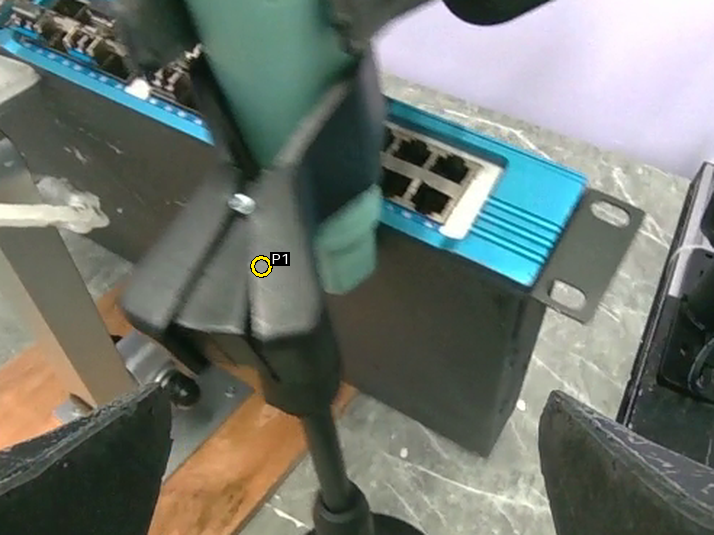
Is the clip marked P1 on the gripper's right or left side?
Left
